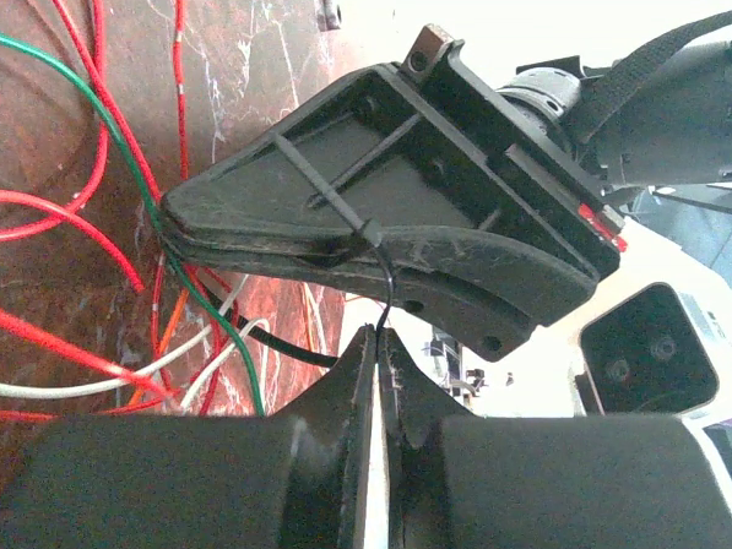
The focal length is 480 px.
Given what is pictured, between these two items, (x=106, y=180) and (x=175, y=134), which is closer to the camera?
(x=106, y=180)

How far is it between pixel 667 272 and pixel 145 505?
166mm

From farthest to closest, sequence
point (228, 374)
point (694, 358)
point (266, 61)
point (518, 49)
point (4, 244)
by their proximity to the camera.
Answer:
point (518, 49)
point (266, 61)
point (228, 374)
point (694, 358)
point (4, 244)

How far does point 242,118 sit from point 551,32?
0.65 metres

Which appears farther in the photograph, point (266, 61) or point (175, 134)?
point (266, 61)

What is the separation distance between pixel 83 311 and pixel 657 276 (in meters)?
0.17

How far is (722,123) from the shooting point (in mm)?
170

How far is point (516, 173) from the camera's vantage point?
0.14 meters

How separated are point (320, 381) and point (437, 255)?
0.190 feet

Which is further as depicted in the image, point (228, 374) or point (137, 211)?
point (228, 374)

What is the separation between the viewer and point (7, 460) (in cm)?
9.1

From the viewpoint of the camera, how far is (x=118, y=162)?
0.12 meters

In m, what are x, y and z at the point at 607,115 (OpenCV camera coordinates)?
(0.097, -0.064, 0.189)

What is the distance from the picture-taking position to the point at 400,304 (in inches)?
6.34

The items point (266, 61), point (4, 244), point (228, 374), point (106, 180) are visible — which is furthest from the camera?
point (266, 61)

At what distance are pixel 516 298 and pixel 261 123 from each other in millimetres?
136

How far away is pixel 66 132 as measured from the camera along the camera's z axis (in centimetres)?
10.9

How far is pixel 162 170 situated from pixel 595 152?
0.17 metres

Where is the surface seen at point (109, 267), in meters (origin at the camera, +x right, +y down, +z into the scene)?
(-0.063, -0.002, 0.119)

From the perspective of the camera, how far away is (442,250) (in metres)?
0.14

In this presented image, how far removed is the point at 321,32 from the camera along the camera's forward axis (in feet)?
1.03

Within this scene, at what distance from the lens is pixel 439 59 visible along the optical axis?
0.15m

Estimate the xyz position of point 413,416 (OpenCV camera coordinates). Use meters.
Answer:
(0.008, 0.024, 0.080)
